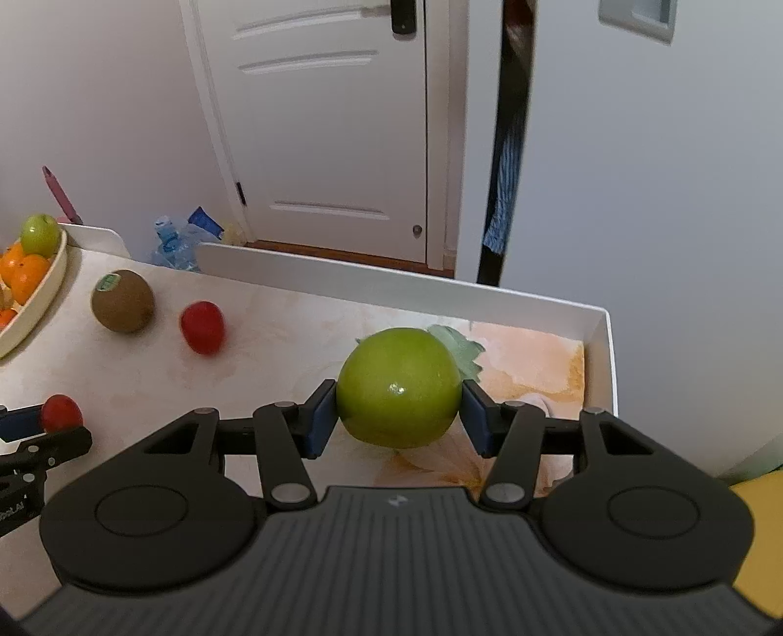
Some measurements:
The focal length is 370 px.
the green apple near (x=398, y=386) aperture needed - 1.7 inches
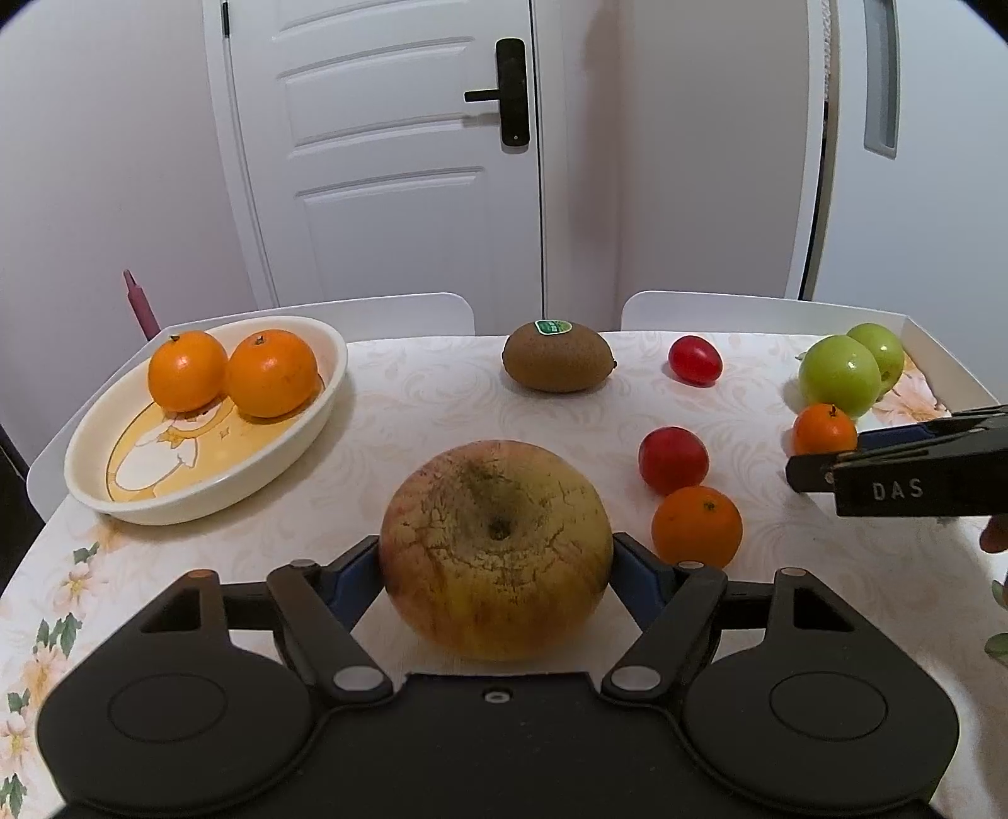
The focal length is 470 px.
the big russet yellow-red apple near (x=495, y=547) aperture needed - 2.6 inches
